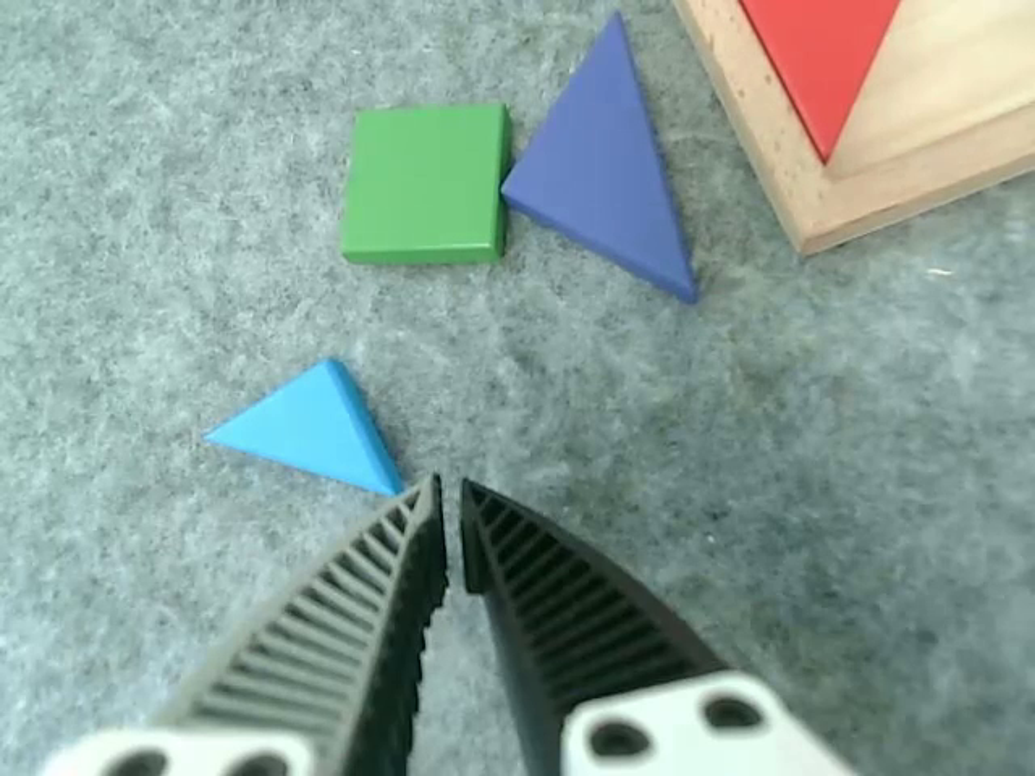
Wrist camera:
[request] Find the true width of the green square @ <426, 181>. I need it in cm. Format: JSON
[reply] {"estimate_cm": 3.8}
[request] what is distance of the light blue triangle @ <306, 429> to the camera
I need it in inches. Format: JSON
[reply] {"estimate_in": 6.6}
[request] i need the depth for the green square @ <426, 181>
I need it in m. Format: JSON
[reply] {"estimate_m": 0.174}
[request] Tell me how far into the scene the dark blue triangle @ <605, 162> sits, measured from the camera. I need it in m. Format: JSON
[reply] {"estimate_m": 0.166}
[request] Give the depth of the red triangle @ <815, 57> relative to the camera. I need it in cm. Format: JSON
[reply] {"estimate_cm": 15.9}
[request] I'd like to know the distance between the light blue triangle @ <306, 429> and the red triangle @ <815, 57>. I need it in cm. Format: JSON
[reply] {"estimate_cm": 13.8}
